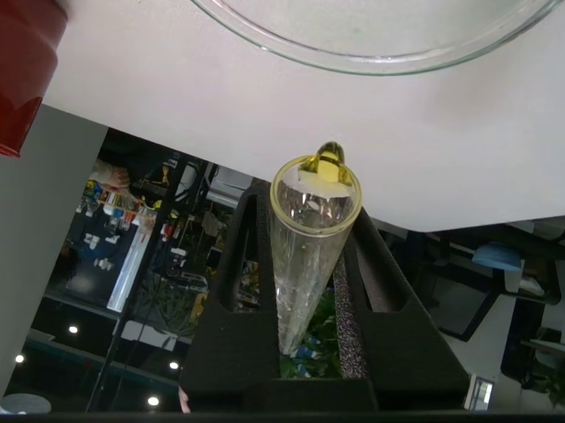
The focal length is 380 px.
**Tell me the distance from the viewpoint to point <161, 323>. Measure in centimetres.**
321.2 centimetres.

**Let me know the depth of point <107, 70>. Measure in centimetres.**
29.6 centimetres.

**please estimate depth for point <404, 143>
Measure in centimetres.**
24.6 centimetres.

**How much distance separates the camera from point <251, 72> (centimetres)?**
22.2 centimetres.

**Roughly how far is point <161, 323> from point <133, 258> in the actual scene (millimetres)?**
720 millimetres.

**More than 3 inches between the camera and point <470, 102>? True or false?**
True.

